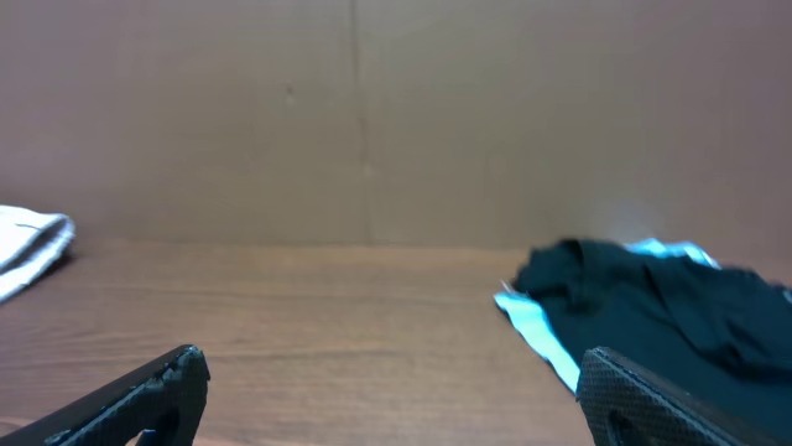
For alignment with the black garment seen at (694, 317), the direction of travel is right.
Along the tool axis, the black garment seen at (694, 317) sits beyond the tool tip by 23.9 cm.
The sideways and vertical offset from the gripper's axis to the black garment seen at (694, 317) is 28.9 cm right and 17.1 cm down.
